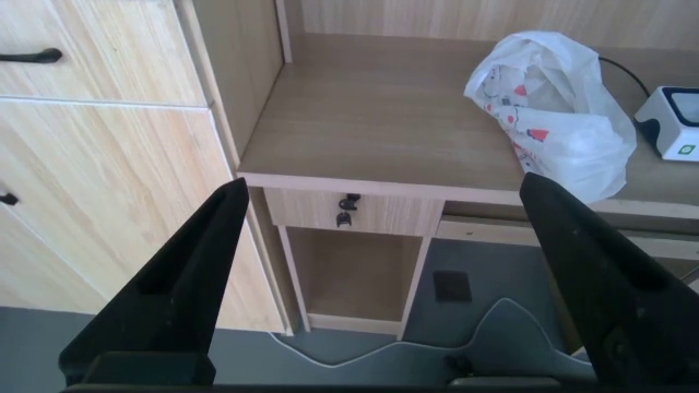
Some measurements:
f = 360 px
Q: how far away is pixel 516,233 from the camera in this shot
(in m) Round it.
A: 0.59 m.
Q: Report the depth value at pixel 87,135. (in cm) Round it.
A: 48 cm.
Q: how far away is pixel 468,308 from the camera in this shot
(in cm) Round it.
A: 106 cm.
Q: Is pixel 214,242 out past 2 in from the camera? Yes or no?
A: Yes.
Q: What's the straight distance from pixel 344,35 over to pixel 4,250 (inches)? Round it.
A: 33 in.
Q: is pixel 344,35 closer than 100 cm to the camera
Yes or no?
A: Yes.
